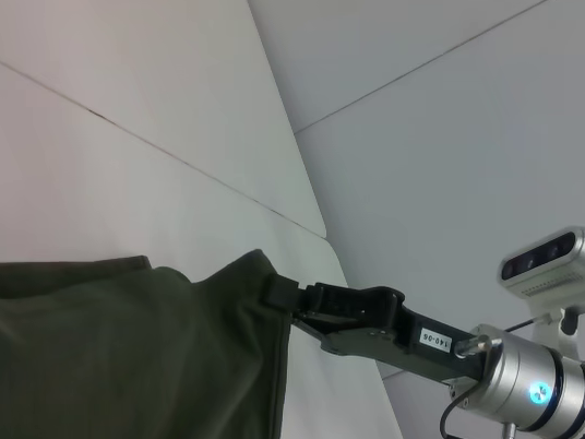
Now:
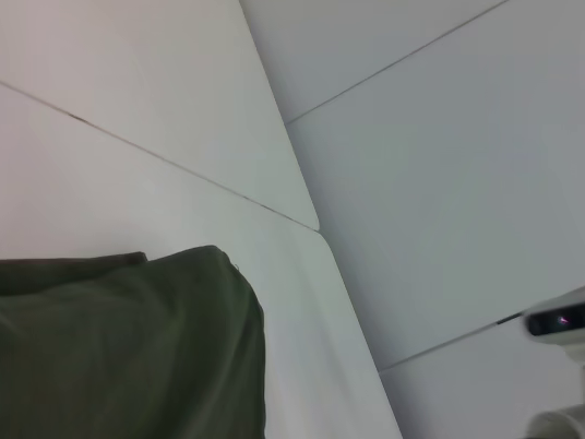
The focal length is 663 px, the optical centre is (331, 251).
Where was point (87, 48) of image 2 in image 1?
[107, 49]
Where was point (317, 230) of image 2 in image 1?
[324, 238]
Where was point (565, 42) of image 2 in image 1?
[572, 56]
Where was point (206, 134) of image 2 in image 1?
[219, 138]
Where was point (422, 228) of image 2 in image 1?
[429, 237]
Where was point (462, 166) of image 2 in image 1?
[468, 176]
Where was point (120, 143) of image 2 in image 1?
[137, 141]
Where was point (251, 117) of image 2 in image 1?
[261, 124]
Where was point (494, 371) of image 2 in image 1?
hidden
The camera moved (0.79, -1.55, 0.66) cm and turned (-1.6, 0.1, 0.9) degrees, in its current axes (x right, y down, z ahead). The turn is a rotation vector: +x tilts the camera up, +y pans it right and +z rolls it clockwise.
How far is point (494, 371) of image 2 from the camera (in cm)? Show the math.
Match in image 1: hidden, so can't triangulate
Depth by eye ~ 81.4 cm
